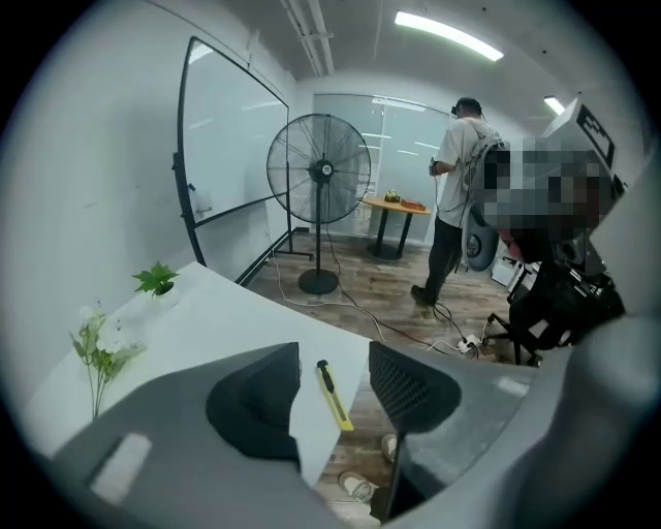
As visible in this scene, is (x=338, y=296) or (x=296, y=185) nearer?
(x=296, y=185)

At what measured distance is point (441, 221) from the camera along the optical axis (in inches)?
39.76

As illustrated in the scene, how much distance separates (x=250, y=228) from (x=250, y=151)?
728 millimetres

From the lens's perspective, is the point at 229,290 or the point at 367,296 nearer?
the point at 229,290

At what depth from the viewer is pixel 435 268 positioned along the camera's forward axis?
116.7 centimetres

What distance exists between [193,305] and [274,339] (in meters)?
0.211

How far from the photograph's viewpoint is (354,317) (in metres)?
1.183

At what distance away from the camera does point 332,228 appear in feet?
8.691

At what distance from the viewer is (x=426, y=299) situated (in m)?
1.345

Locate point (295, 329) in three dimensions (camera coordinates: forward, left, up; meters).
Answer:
(0.257, 0.063, -0.108)

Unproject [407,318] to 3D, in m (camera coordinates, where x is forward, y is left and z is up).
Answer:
(1.201, -0.629, -0.433)

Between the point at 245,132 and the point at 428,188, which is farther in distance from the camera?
the point at 428,188

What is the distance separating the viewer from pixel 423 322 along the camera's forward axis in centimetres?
116.5

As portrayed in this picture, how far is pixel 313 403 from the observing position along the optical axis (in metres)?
0.159

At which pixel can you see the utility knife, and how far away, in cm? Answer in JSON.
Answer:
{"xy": [334, 396], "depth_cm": 16.7}

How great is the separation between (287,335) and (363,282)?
54.73 inches

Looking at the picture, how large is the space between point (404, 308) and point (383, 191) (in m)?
1.822

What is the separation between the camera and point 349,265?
1840 millimetres
